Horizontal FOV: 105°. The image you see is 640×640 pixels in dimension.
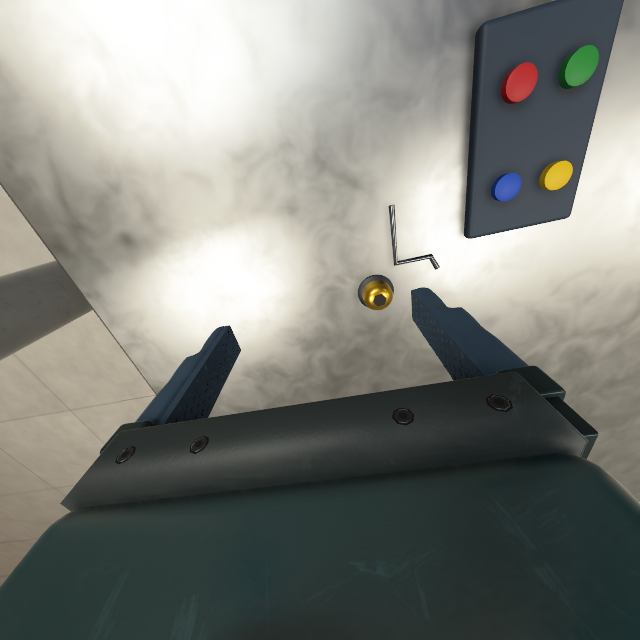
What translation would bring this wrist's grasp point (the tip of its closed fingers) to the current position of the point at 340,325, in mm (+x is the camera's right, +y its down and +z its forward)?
(35, 8, 267)

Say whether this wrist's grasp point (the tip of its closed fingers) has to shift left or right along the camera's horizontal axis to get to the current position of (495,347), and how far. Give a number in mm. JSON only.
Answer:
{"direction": "right", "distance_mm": 61}

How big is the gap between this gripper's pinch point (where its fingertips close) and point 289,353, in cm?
30.7

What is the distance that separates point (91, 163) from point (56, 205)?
84mm

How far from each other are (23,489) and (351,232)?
351.4 cm

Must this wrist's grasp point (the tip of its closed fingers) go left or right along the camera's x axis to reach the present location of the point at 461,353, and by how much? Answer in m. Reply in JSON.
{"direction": "right", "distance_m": 0.052}

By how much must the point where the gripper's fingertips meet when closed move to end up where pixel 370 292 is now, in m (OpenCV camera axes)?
(0.074, -0.041, 0.206)

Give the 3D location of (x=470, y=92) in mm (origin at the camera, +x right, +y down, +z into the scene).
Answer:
(168, -254, 275)

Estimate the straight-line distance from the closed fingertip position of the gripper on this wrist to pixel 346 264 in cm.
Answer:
23.5

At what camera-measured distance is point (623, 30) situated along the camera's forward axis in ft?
0.824

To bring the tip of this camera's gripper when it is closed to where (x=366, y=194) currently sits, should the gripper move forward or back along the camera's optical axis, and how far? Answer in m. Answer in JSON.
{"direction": "forward", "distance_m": 0.171}

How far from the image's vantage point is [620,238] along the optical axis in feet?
1.146

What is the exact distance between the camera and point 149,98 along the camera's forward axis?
278 mm

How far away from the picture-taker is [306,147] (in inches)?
11.79

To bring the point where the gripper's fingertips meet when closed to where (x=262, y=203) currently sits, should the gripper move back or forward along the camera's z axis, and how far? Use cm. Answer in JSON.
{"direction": "forward", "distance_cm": 17.7}

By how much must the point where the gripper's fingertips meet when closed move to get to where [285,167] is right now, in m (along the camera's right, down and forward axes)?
(-0.043, -0.193, 0.157)

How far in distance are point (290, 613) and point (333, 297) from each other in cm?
37.0

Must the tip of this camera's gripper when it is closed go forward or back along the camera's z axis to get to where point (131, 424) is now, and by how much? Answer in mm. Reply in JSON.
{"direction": "back", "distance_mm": 65}

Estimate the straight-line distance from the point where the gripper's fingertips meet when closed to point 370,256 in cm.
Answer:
24.2

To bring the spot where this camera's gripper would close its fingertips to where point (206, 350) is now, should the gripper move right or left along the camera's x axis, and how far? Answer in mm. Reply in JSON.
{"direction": "left", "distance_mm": 60}
